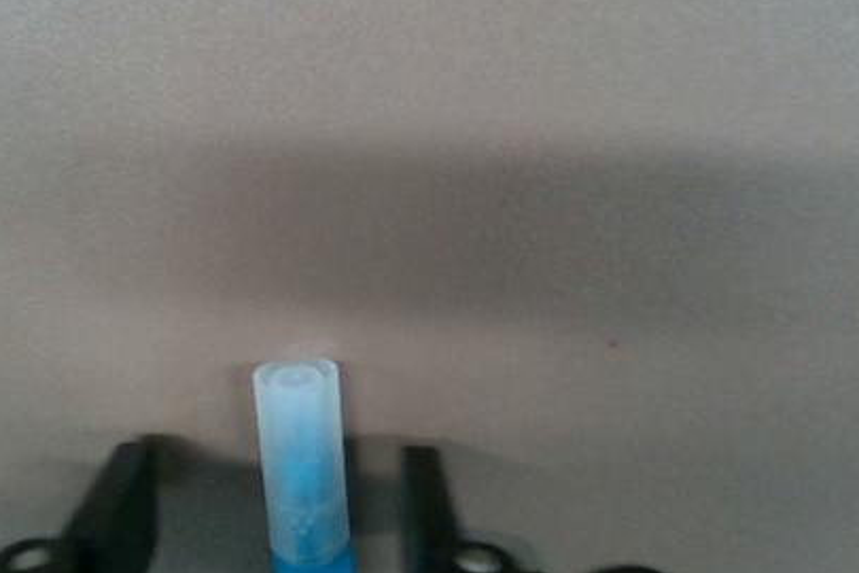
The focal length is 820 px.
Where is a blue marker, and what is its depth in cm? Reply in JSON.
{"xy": [297, 391], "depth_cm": 15.1}
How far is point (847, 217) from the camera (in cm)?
15.0
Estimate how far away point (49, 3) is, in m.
0.143
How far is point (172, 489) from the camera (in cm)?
16.1
